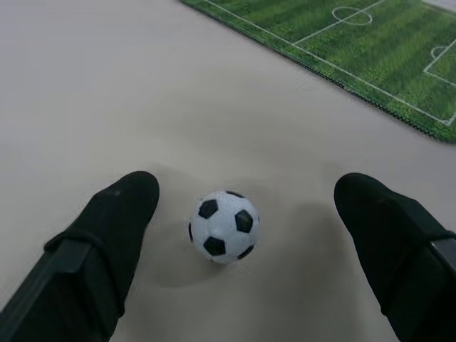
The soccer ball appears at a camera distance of 8.2 centimetres.
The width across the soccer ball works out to 2.0 centimetres.
